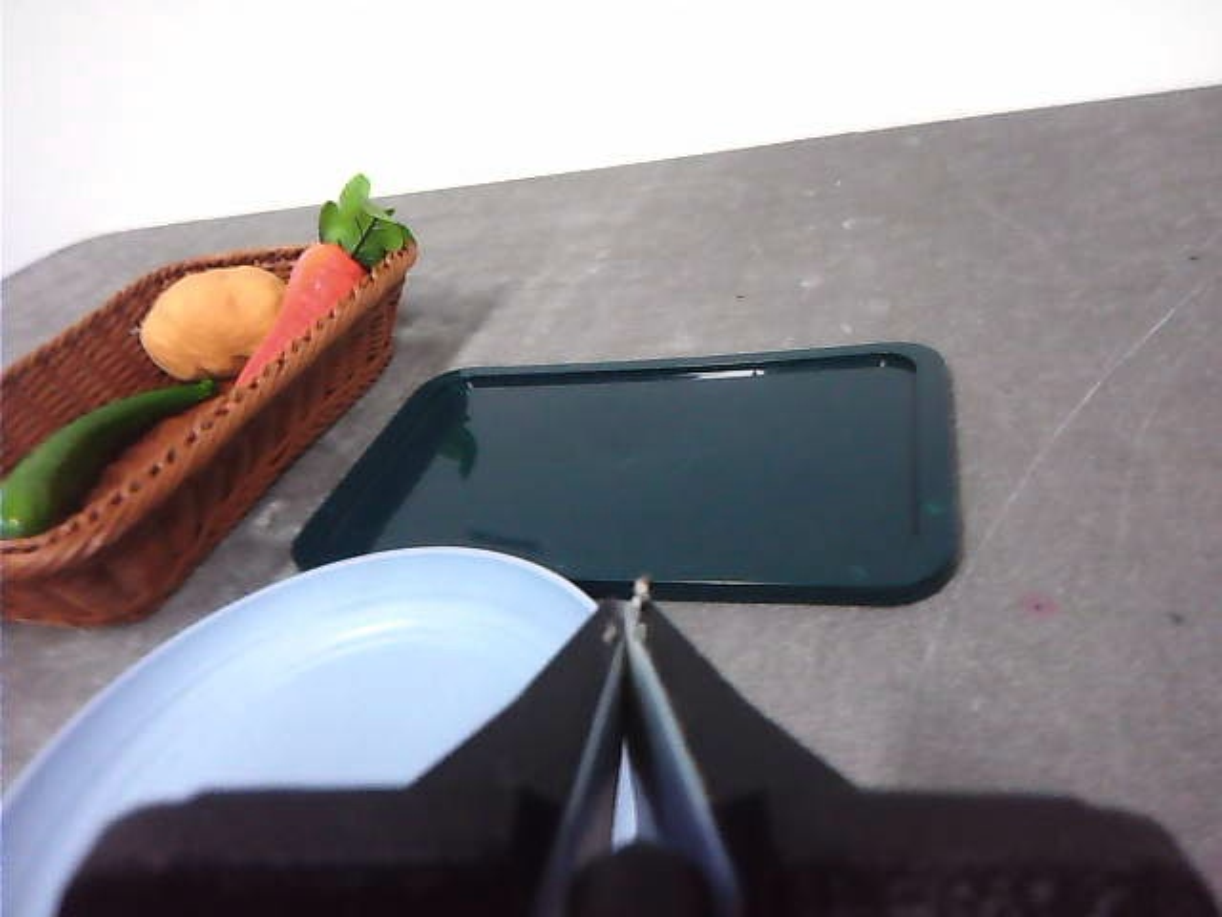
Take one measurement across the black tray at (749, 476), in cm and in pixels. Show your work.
Physical span ~ 26.7 cm
Edges: (348, 473), (953, 473)
Span in pixels = 953 - 348 = 605 px
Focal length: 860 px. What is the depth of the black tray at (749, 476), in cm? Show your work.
Distance = focal length * physical span / span in pixels = 860 * 26.7 / 605 = 38.0 cm
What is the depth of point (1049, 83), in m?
0.631
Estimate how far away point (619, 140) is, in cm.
73.1
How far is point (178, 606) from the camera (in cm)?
36.0
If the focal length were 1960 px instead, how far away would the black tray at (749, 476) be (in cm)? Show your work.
Distance = focal length * physical span / span in pixels = 1960 * 26.7 / 605 = 86.5 cm
